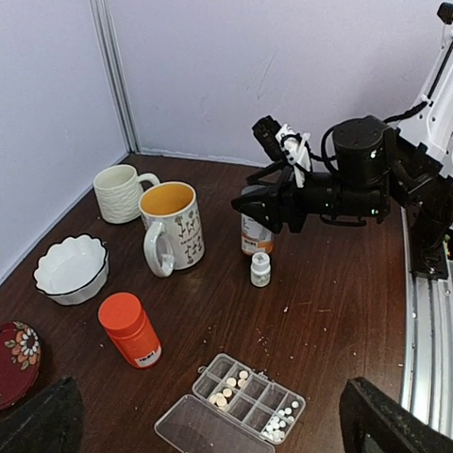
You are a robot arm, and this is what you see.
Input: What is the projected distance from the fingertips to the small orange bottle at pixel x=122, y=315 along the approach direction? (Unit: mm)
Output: 206
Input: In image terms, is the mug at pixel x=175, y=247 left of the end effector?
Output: yes
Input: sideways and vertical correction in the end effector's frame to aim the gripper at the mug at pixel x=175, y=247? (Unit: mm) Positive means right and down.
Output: (-57, 126)
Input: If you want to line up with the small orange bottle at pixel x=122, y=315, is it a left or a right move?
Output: left
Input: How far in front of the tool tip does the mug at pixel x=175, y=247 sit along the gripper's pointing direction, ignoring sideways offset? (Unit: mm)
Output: 365
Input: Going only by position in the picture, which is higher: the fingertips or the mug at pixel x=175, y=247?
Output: the mug at pixel x=175, y=247
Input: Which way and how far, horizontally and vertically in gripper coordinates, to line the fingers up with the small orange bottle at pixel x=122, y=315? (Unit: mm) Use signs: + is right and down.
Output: (-100, 132)
